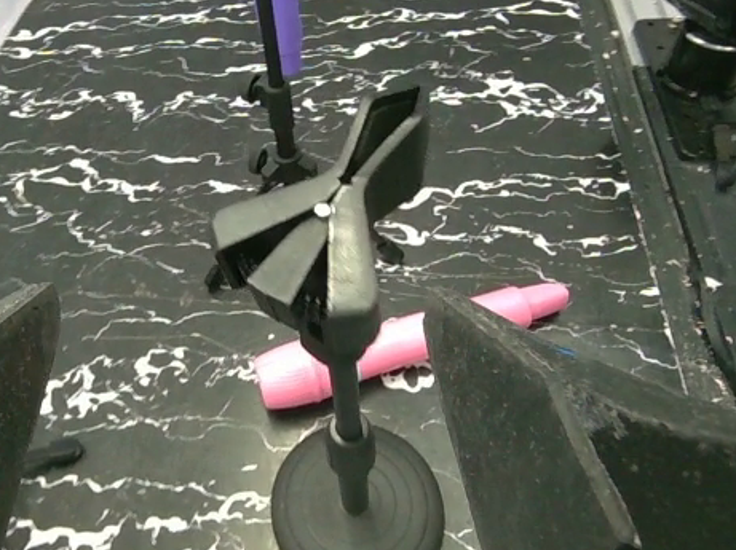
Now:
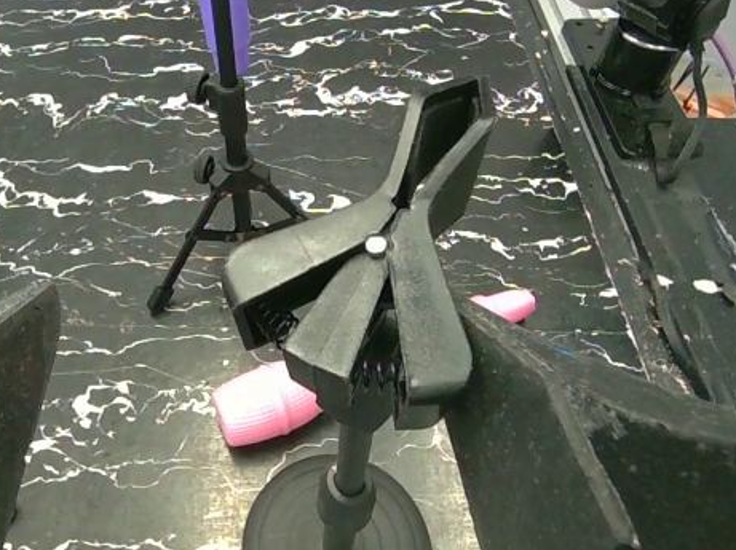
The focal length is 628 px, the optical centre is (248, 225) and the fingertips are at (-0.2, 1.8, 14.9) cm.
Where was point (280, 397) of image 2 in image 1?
[312, 368]
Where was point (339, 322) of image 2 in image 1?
[289, 264]
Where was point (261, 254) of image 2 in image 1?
[238, 213]
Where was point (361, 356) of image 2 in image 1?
[304, 290]
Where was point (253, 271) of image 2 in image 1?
[230, 225]
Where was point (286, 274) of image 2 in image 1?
[254, 229]
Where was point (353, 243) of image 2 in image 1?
[306, 208]
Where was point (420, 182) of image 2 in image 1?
[363, 165]
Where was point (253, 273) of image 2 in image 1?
[230, 226]
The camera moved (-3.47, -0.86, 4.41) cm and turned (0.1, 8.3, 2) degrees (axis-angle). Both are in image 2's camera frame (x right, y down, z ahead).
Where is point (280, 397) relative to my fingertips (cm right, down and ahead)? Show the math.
Match in image 1: (312, 368)
Lens distortion: small
Without the rotation = (312, 368) rotated by (-0.1, -8.3, -2) degrees = (226, 368)
Shift in x = 226 − 280 = -54 px
Pixels from centre = 226 − 248 = -22 px
Depth = (focal length × move right − pixels from centre × move ahead) ÷ shift = (628 × (-3.47) − (-22) × 4.41) ÷ (-54) = (-2179.16 − (-97.02)) ÷ (-54) = -2082.14 ÷ (-54) = 38.6 cm
Right of the camera = (x − centre x) × depth ÷ focal length = (280 − 248) × 38.6 ÷ 628 = 2.0 cm
Down from the camera = (y − centre y) × depth ÷ focal length = (397 − 225) × 38.6 ÷ 628 = 10.6 cm
Offset = (right, down, depth) − fingertips = (2.0, 10.6, 38.6) − (-0.2, 1.8, 14.9) = (2.2, 8.8, 23.7) cm
Is that point where the fingertips would close? no
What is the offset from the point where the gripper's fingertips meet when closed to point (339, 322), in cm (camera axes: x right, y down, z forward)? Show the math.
Match in image 1: (289, 264)
Lens distortion: small
Without the rotation = (289, 264) rotated by (-0.1, -8.3, -2) degrees = (199, 265)
Shift in x = 199 − 339 = -140 px
Pixels from centre = 199 − 248 = -49 px
Depth = (focal length × move right − pixels from centre × move ahead) ÷ shift = (628 × (-3.47) − (-49) × 4.41) ÷ (-140) = (-2179.16 − (-216.09)) ÷ (-140) = -1963.07 ÷ (-140) = 14.0 cm
Right of the camera = (x − centre x) × depth ÷ focal length = (339 − 248) × 14.0 ÷ 628 = 2.0 cm
Down from the camera = (y − centre y) × depth ÷ focal length = (322 − 225) × 14.0 ÷ 628 = 2.2 cm
Offset = (right, down, depth) − fingertips = (2.0, 2.2, 14.0) − (-0.2, 1.8, 14.9) = (2.2, 0.4, -0.9) cm
Is that point where the fingertips would close? maybe
